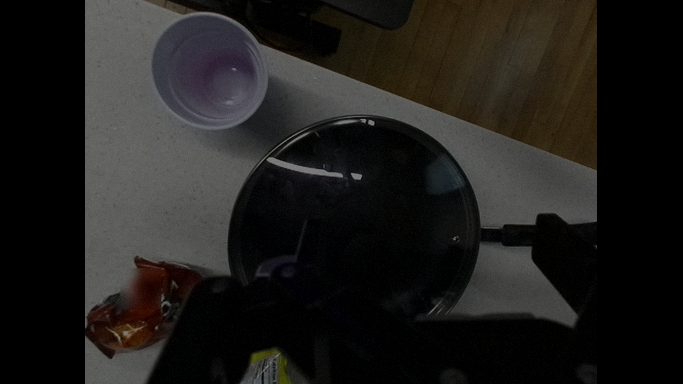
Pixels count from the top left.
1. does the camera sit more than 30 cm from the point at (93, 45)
Yes.
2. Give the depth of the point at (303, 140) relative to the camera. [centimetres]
Approx. 39.7 cm.
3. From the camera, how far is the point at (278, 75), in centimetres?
Approx. 43.9 cm.
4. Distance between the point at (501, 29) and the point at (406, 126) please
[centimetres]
Approx. 115.5 cm.
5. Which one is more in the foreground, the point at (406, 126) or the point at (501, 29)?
The point at (406, 126).
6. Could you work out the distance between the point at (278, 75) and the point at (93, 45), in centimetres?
Approx. 18.7 cm.
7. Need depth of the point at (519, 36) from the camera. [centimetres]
Approx. 134.3 cm.
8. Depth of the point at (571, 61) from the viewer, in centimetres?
Approx. 139.0 cm.
